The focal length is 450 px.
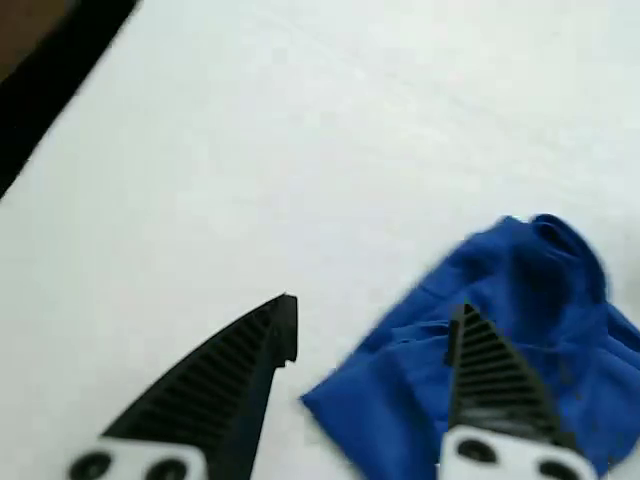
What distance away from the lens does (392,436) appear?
25.4 centimetres

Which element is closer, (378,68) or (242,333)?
(242,333)

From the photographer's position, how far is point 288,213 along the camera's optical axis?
30.3cm

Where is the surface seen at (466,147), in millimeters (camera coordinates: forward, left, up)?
(281, -91, 57)

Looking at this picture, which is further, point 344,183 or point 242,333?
point 344,183

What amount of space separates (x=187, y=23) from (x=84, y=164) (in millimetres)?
137

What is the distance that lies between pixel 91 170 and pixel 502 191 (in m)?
0.296

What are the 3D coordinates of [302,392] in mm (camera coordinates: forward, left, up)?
(277, 10, -93)

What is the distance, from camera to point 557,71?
0.276 metres

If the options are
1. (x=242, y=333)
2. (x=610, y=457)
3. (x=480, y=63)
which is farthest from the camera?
(x=480, y=63)

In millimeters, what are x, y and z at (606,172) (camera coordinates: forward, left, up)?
(258, -163, 38)

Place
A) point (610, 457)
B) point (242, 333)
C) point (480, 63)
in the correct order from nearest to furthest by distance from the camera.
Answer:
1. point (242, 333)
2. point (610, 457)
3. point (480, 63)

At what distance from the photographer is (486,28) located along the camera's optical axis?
0.294m

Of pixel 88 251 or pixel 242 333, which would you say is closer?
pixel 242 333

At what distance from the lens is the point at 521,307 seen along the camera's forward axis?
25.5cm

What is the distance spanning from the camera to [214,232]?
0.313 meters

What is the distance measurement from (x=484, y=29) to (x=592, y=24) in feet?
0.207

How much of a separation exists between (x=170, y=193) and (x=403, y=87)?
7.06 inches

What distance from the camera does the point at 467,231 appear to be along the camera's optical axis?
0.271 m

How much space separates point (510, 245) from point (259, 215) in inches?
6.28

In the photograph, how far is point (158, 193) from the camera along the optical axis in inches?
13.02

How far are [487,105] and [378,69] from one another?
76 mm

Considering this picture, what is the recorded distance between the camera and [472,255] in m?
0.265
